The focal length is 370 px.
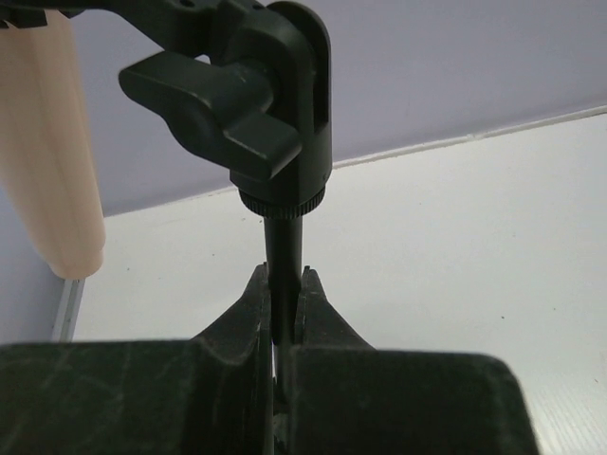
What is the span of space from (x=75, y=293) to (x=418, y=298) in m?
0.405

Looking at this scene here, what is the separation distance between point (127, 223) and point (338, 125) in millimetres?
318

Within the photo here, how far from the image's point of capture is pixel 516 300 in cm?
37.6

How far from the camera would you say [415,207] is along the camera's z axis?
474 mm

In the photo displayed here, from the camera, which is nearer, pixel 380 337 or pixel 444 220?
pixel 380 337

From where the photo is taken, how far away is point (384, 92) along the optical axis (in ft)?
1.598

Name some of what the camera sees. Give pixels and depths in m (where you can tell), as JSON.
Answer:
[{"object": "peach microphone", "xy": [57, 142]}, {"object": "pole", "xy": [285, 251], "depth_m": 0.110}]

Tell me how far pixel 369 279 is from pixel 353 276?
1.8 centimetres

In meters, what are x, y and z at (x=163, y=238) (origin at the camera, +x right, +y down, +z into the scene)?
(-0.185, 0.008, 0.481)

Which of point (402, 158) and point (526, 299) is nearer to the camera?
point (526, 299)

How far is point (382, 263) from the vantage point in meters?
0.422

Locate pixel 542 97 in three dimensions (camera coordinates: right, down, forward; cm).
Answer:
(35.4, -20.2, 55.1)

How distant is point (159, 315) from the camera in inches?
15.93

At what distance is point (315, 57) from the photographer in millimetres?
81

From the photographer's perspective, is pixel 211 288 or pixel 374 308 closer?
pixel 374 308

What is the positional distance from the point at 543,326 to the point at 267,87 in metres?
0.387

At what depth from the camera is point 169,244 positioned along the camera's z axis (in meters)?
0.473

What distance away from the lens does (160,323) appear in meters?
0.397
